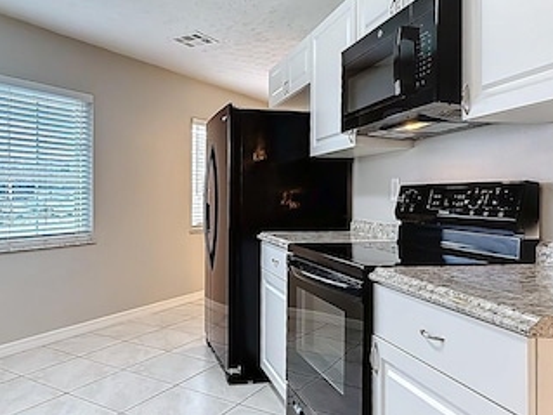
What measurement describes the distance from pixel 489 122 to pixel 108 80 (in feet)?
10.9

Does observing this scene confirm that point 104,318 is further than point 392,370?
Yes

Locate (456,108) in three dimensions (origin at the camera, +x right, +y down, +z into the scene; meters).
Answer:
(0.58, -0.32, 1.69)

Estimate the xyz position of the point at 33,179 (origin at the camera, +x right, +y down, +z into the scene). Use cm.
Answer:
(-186, -21, 352)

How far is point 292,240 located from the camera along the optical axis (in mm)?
2420

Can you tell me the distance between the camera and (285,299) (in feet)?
8.10

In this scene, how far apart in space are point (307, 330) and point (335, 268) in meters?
0.46

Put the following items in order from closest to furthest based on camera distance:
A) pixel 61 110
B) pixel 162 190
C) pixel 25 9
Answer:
pixel 25 9 → pixel 61 110 → pixel 162 190

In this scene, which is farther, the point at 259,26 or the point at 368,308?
the point at 259,26

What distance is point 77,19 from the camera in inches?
133

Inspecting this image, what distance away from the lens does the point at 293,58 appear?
3245mm

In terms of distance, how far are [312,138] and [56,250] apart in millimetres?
2222

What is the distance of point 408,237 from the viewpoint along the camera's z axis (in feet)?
7.47

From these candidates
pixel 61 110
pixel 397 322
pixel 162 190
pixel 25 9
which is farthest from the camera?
pixel 162 190

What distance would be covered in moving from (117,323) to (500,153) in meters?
3.43

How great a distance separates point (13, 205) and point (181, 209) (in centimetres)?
192

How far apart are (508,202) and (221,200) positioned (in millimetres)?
1850

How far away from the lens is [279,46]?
13.1 feet

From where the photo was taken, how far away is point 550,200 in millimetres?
1707

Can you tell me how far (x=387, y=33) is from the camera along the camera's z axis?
73.5 inches

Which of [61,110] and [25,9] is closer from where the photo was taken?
[25,9]

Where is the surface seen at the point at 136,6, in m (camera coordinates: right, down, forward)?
(-0.92, -1.30, 3.12)

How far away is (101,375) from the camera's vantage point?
2928mm
